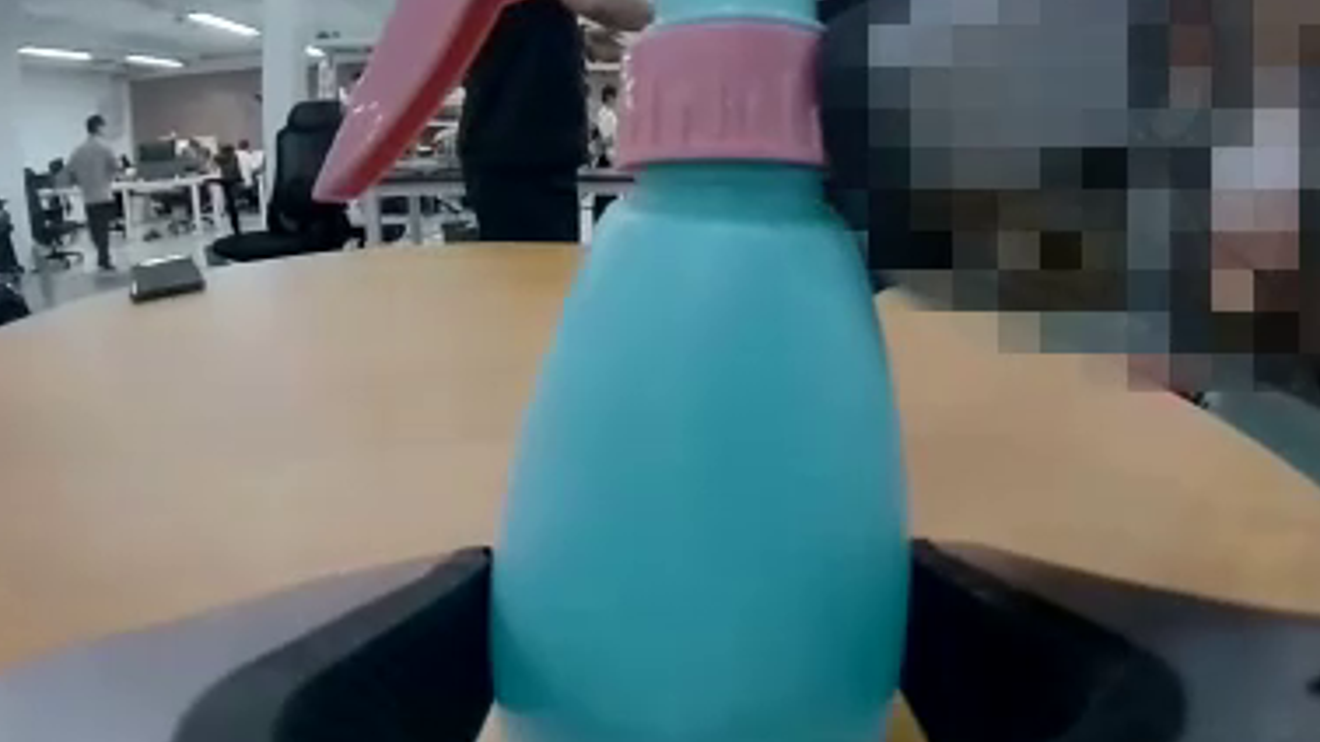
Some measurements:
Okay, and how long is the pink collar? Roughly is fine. Approx. 1 inch.
